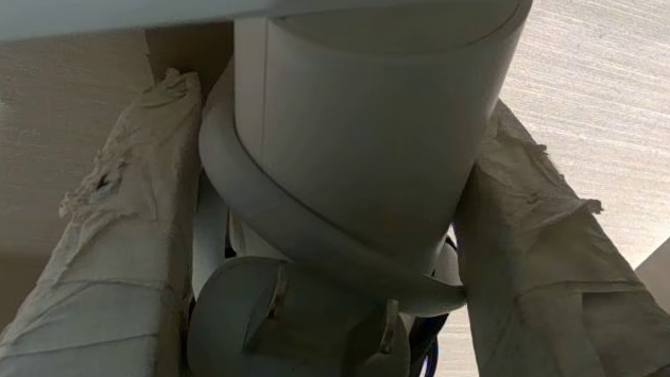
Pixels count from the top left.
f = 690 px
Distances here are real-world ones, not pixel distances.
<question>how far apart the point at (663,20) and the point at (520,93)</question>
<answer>I'd say 1.2 in.</answer>
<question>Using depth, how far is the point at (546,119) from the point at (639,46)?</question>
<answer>~0.9 in</answer>
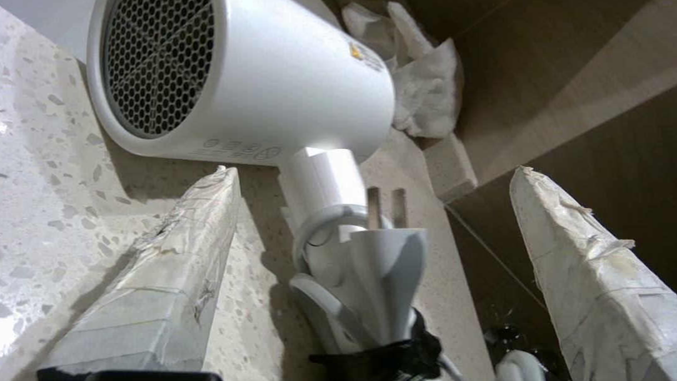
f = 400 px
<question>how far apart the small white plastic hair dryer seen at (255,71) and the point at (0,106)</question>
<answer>I'd say 2.7 in.</answer>
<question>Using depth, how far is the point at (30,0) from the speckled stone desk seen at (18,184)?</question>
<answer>~2.9 in</answer>
